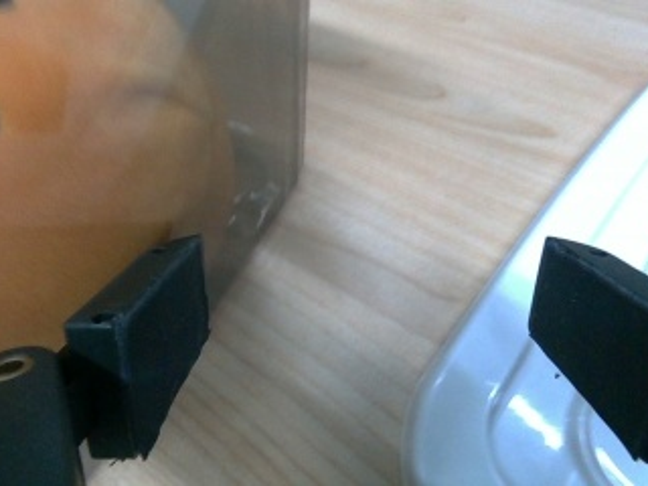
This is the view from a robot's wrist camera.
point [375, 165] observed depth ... 7.0 in
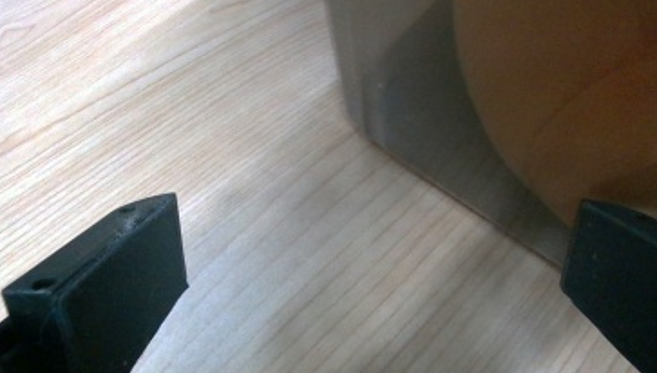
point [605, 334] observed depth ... 3.1 in
